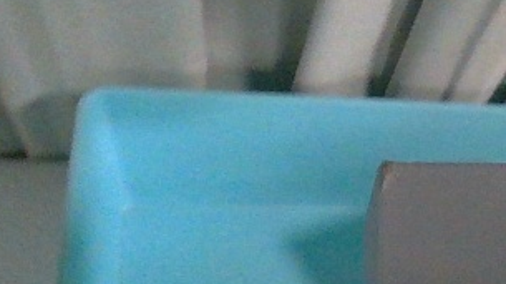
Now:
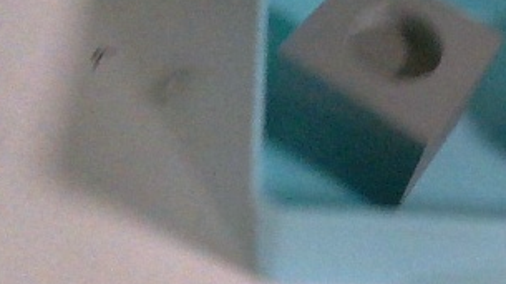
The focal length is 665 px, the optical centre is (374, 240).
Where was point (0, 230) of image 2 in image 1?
out of view
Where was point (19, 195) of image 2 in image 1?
out of view
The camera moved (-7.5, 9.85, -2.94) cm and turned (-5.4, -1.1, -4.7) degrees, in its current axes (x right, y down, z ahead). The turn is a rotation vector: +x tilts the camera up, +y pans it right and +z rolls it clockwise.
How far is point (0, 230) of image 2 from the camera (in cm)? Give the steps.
Same point in image 1: out of view, so can't triangulate
Estimated depth ~ 34.2 cm
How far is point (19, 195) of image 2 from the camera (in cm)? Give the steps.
Same point in image 1: out of view, so can't triangulate
Estimated depth ~ 35.2 cm
